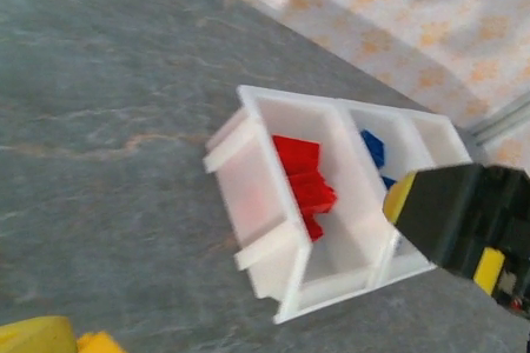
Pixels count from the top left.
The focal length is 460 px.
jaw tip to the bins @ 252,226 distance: 28.4 centimetres
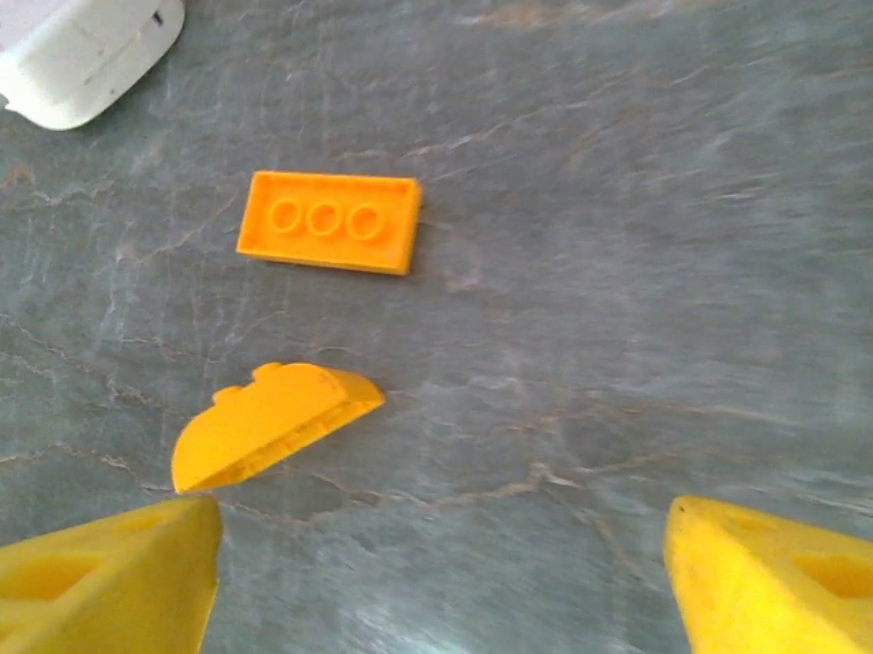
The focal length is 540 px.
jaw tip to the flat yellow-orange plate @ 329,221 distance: 12.7 centimetres
